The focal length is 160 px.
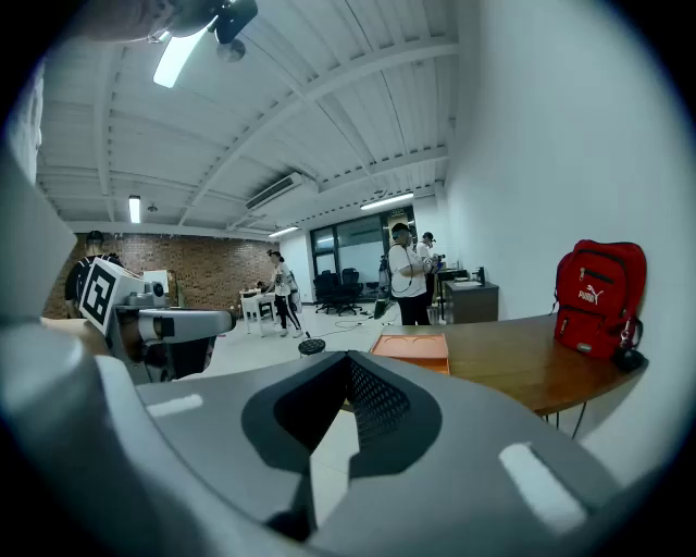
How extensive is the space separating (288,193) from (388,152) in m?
1.858

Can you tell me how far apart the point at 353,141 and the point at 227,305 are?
191.47 inches

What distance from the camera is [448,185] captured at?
2.618m

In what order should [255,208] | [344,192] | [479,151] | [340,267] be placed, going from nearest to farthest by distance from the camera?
[479,151], [255,208], [344,192], [340,267]

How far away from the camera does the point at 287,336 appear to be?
108.15 inches

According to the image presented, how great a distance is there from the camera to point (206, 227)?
3.559 metres

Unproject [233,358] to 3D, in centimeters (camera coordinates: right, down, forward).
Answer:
(-175.1, 128.1, 200.7)

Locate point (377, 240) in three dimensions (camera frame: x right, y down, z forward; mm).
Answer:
(793, -911, 4480)

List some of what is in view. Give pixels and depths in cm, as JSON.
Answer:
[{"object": "box", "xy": [414, 347], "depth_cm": 49.2}]

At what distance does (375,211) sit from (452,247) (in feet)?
7.394

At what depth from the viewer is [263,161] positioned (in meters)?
2.089

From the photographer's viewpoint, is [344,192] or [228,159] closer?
[228,159]

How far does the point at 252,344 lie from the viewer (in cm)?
248.1

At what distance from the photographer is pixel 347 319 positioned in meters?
3.328

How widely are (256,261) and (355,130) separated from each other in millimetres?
4706

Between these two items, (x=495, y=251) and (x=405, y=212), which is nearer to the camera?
(x=495, y=251)

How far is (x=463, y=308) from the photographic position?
1.424 metres

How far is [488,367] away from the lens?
37.7cm
